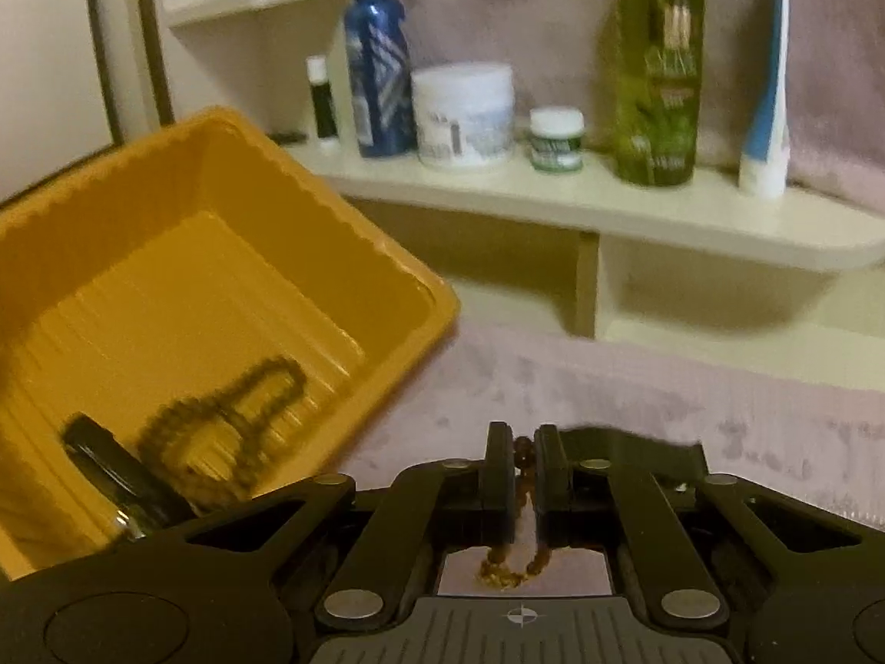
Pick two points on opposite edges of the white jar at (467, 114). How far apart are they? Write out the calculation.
Physical size ≈ 6.1 cm
Opposite edges: (415, 117), (513, 113)
Size in the image = √((513 - 415)² + (117 - 113)²) = 98 px
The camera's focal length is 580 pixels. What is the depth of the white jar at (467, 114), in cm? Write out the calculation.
Depth = focal length · physical size / size in the image = 580 · 6.1 / 98 = 36.1 cm
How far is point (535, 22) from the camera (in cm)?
33.3
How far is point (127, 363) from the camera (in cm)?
26.4
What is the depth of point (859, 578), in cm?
5.4
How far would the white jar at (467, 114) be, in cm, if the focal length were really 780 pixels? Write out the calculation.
Depth = focal length · physical size / size in the image = 780 · 6.1 / 98 = 48.6 cm
